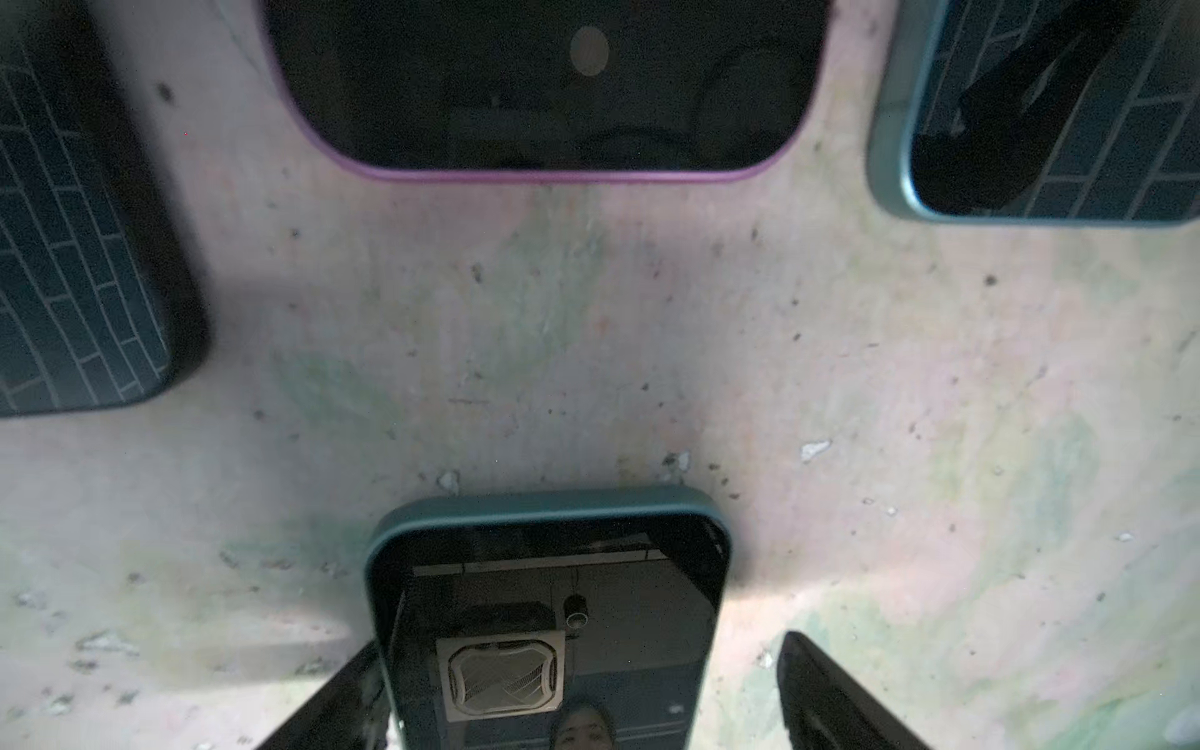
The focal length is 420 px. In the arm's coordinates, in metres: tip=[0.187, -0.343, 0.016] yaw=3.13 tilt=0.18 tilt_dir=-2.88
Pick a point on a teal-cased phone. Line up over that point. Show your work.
Teal-cased phone: pixel (549, 617)
Where the gripper would land: (580, 654)
Offset right in the image: about -0.006 m
Offset up in the image: about 0.013 m
Image right, in the arm's axes = (cos(yaw), sin(yaw)) = (cos(3.13), sin(3.13)) = (-1.000, 0.012)
Image up, in the arm's axes = (-sin(yaw), cos(yaw)) = (-0.012, -1.000)
Move = offset right * image right + offset up * image up = -0.006 * (-1.000, 0.012) + 0.013 * (-0.012, -1.000) = (0.006, -0.013) m
Target = tip + move = (0.187, -0.343) + (0.006, -0.013) = (0.193, -0.356) m
Length of the move = sqrt(0.006^2 + (-0.013)^2) = 0.014 m
Lined up before the move (within 0.02 m)? 0.014 < 0.02, so yes
